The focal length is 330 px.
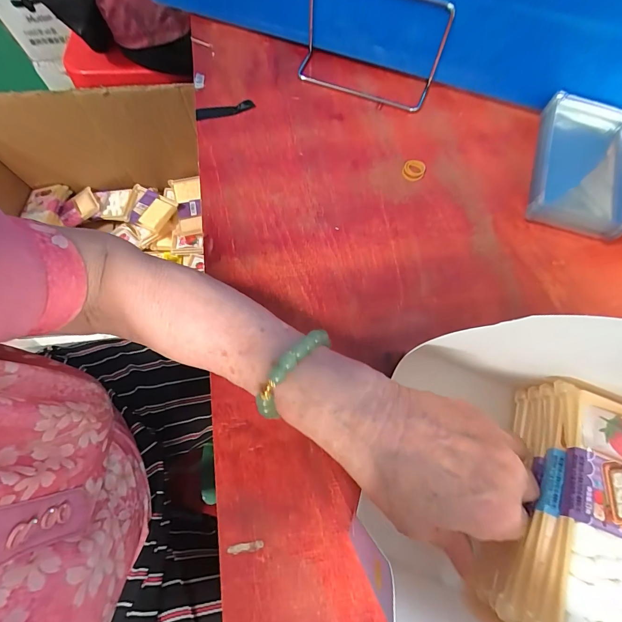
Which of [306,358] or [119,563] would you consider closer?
[306,358]

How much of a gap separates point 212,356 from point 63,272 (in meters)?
0.100

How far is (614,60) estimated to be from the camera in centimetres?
31.6

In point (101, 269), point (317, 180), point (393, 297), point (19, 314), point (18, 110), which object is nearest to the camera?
point (19, 314)

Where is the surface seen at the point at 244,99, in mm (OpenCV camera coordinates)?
(-76, -241, 378)

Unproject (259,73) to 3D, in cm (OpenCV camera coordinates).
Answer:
(-6.1, -28.1, 39.2)

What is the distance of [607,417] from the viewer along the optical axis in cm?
20.2

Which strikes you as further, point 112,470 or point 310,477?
point 112,470

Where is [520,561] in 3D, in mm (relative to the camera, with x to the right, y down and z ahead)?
(118, 142, 186)

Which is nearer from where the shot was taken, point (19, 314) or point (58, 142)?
point (19, 314)

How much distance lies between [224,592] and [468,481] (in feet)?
0.596

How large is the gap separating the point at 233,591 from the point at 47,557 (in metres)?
0.122

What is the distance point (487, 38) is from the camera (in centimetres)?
34.1

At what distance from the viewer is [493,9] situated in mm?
319

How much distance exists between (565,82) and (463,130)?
0.106 meters

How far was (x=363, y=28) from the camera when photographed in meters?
0.387

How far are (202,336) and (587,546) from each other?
0.777ft

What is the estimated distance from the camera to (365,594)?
8.73 inches

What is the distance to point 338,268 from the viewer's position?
307mm

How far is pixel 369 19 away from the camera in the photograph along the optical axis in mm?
370

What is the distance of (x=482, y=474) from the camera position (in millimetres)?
162

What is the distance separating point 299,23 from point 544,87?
28.1 centimetres

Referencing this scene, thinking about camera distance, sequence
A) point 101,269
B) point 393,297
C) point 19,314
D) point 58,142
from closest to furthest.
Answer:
1. point 19,314
2. point 101,269
3. point 393,297
4. point 58,142
